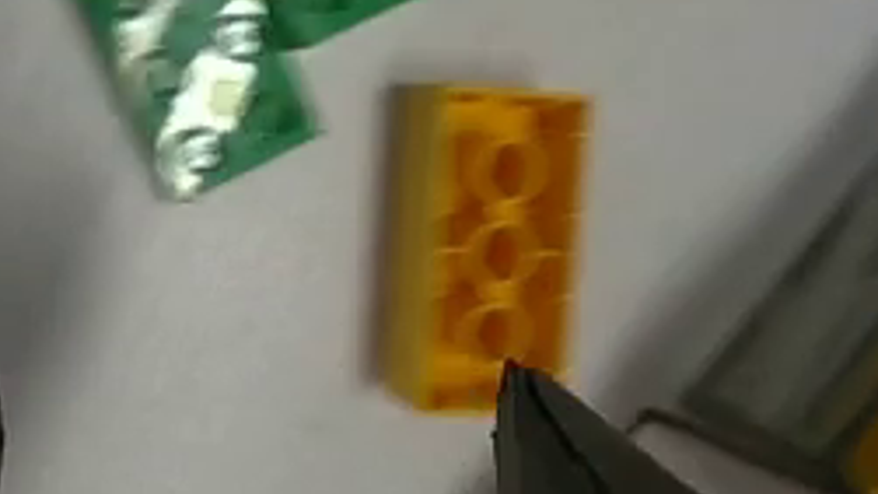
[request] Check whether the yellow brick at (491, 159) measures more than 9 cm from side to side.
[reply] no
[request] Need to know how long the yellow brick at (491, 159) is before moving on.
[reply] 6.3 cm
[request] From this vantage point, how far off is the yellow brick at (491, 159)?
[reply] 26.8 cm
